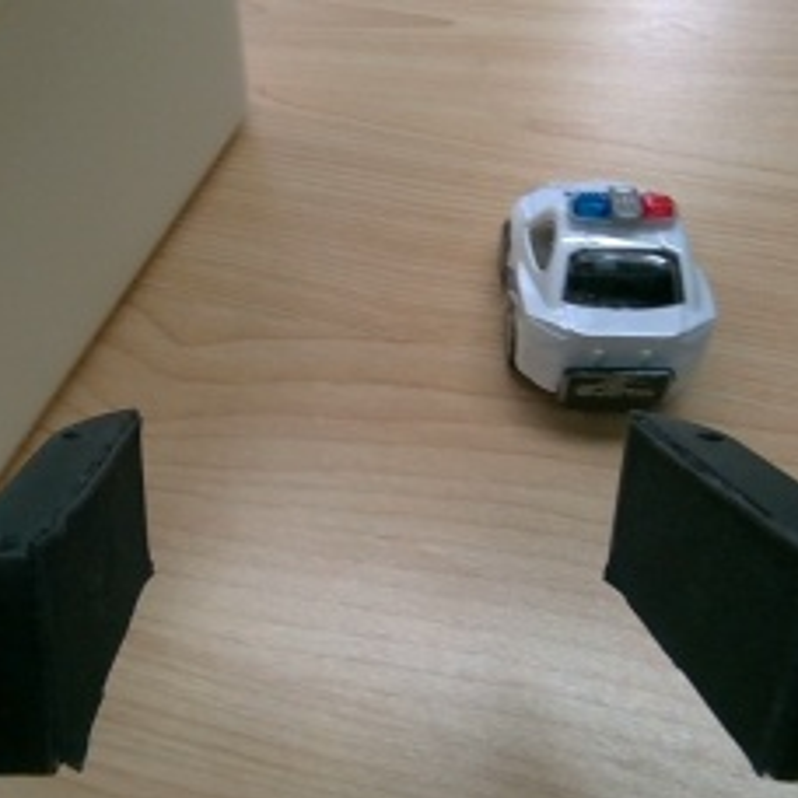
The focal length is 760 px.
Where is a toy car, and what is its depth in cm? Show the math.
Position in the image: (603, 295)
Endpoints: (609, 183), (609, 407)
Apparent size = 407 − 183 = 224 px
Physical size ≈ 4.7 cm
Distance = focal length × physical size / apparent size = 760 × 4.7 / 224 = 15.9 cm
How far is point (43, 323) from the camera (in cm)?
18.0
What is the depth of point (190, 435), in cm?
18.1
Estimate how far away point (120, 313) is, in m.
0.206
